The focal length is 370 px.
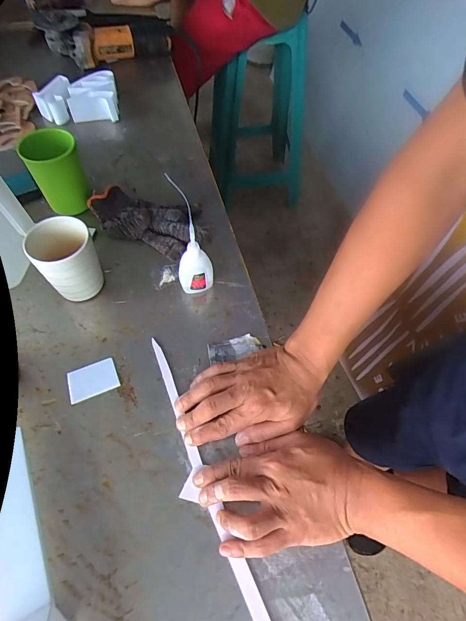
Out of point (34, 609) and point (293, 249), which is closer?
point (34, 609)

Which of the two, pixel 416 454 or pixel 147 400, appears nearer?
pixel 147 400

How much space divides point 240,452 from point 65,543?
0.604 feet

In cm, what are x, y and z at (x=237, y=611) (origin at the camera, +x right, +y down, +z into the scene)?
(0.4, 26.2, 31.9)

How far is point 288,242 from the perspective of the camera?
1627 millimetres

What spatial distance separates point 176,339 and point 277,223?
1335mm

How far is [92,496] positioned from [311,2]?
4.742ft

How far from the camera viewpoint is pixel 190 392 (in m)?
0.40

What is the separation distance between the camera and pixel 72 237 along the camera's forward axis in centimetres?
46.7

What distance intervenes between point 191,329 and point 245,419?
5.65 inches

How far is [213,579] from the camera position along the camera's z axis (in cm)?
33.1

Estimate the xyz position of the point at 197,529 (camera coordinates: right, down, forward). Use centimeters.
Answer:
(-3.4, 21.0, 35.1)

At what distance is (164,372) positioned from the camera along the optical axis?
439 millimetres

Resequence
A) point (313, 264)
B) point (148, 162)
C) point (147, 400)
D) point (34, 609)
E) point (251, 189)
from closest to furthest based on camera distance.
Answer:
point (34, 609) → point (147, 400) → point (148, 162) → point (313, 264) → point (251, 189)

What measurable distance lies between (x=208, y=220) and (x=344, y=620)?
49.1 cm

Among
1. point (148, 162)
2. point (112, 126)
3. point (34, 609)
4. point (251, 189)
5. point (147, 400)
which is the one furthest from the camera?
point (251, 189)

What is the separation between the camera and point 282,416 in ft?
1.24

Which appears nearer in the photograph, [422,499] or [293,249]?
[422,499]

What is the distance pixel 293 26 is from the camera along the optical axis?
1.17 meters

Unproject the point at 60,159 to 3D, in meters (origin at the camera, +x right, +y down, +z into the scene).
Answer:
(-0.236, -0.207, 0.501)

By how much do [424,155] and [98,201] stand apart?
450mm

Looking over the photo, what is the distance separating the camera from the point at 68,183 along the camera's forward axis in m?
0.53

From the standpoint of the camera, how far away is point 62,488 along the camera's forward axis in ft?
1.22
